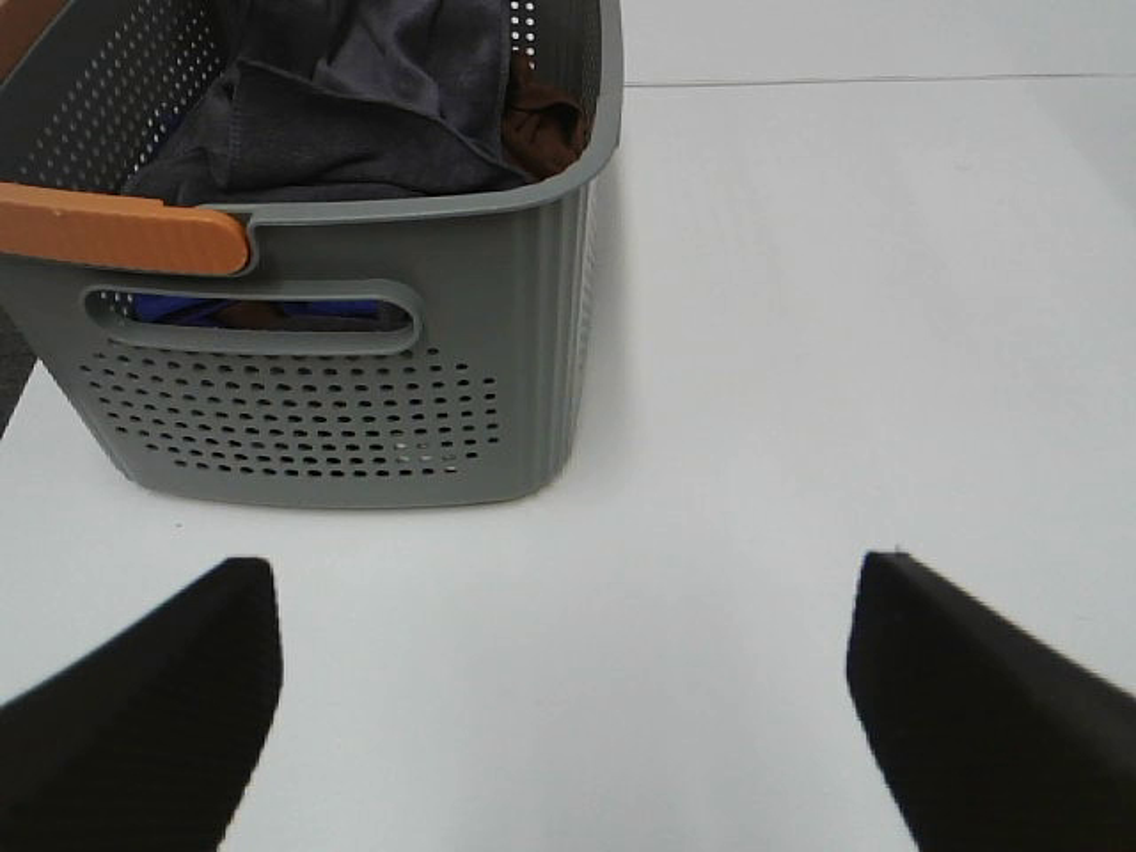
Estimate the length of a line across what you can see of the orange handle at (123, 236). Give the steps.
Physical span ≈ 2.5 cm
Edges: (120, 268), (128, 197)
Span in pixels = sqrt((128 - 120)^2 + (268 - 197)^2) = 71 px
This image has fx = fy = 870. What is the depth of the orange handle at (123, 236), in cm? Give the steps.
Depth = focal length * physical span / span in pixels = 870 * 2.5 / 71 = 30.6 cm
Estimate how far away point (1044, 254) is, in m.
0.573
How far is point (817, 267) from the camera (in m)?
0.561
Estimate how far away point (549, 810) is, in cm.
34.1
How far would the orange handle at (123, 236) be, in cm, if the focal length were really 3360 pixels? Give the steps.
Depth = focal length * physical span / span in pixels = 3360 * 2.5 / 71 = 118.3 cm
